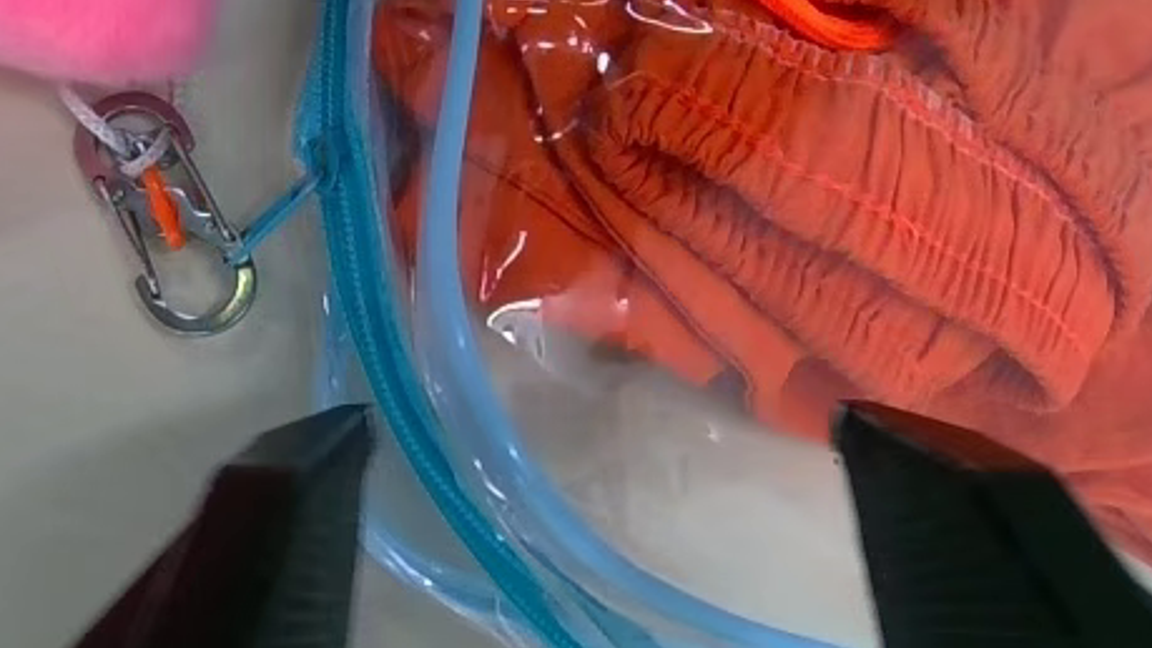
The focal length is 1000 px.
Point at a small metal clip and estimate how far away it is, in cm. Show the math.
Position in the image: (161, 212)
Edges: (126, 232), (210, 193)
Apparent size = sqrt((210 - 126)**2 + (232 - 193)**2) = 93 px
Actual size ~ 1.2 cm
Depth = focal length * actual size / apparent size = 1000 * 1.2 / 93 = 12.9 cm
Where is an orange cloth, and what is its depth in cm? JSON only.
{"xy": [874, 69], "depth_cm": 13.9}
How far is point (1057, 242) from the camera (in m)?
0.144
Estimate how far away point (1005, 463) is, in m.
0.079
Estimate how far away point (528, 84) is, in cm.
13.6
